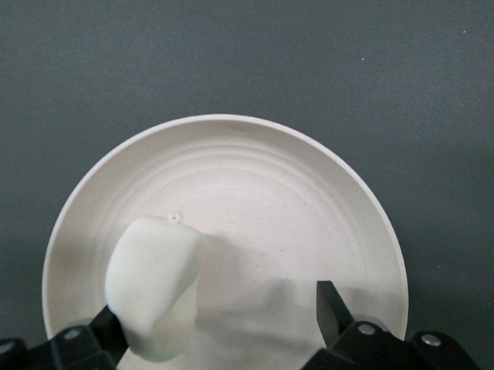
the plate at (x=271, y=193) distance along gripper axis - 18 millimeters.
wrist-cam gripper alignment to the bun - Left by 29 millimeters; up by 23 millimeters.
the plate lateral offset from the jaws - Right by 23 millimeters.
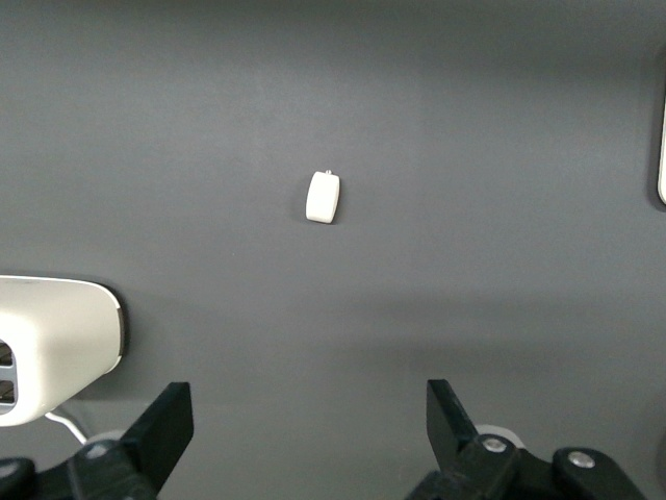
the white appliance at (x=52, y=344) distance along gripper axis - 260 millimeters.
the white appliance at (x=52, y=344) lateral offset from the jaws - Left by 295 millimeters.
